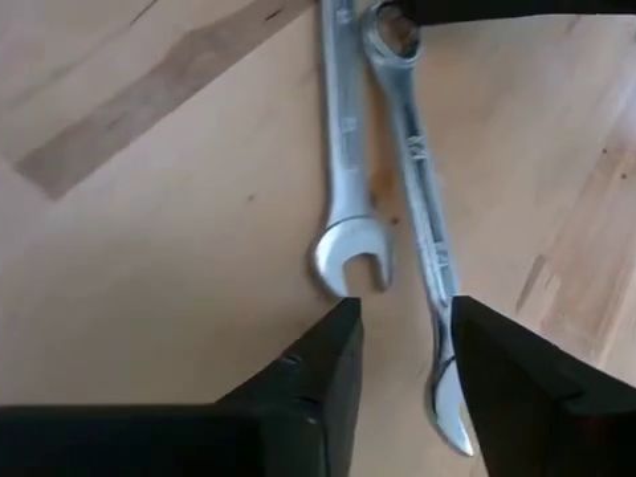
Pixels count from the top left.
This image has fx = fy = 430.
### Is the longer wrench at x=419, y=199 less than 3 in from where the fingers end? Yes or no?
yes

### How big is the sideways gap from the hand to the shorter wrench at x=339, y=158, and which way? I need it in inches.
left by 0.7 in

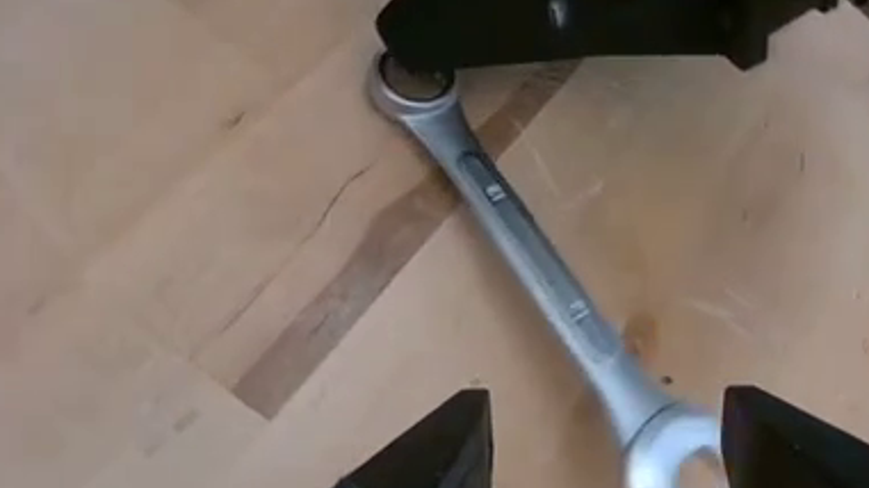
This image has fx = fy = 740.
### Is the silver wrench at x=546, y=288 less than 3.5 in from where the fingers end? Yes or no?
yes

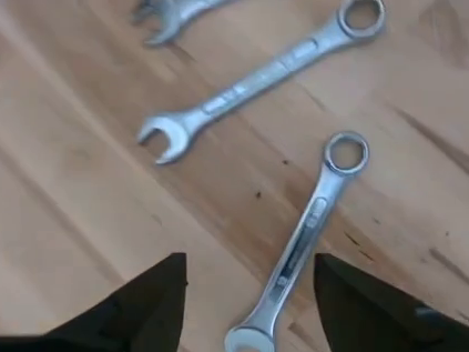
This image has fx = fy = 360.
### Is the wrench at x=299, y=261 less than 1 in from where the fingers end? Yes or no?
no

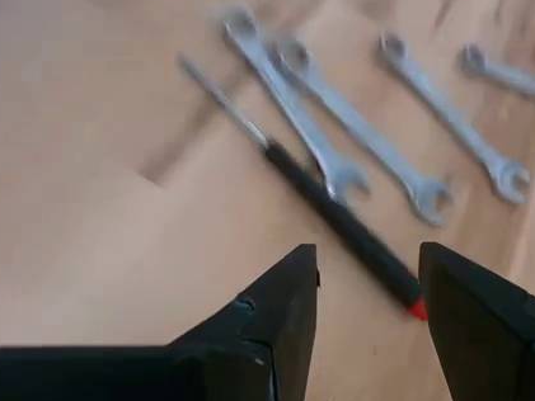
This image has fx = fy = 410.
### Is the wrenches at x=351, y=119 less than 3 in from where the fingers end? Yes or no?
no

